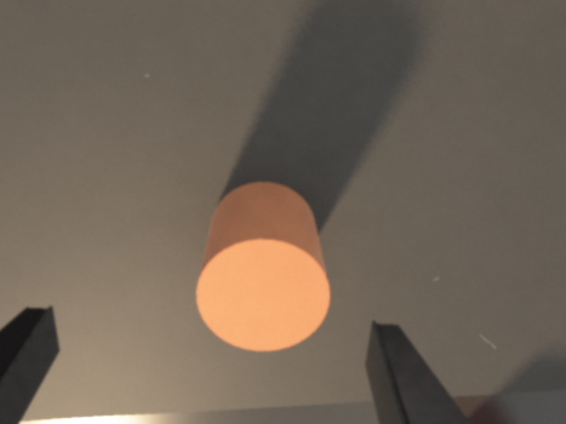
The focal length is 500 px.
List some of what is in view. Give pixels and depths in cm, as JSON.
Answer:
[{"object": "cylinder", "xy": [263, 269], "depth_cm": 14.6}]

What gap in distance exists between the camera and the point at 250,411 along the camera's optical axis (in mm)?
231

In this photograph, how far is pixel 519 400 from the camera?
0.764 ft

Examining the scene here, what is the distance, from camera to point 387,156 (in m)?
0.18

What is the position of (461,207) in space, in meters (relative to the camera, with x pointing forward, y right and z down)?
(0.189, 0.066, -0.002)

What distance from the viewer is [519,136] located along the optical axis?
17.8 centimetres

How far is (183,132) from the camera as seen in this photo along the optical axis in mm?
173

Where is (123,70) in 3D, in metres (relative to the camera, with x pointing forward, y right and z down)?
(0.163, -0.054, -0.047)

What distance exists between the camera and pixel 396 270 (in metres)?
0.20

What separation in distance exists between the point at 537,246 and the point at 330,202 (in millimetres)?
82

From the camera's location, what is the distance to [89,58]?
0.527ft

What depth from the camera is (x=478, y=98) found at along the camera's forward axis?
17.2 centimetres

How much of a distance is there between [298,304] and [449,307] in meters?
0.09
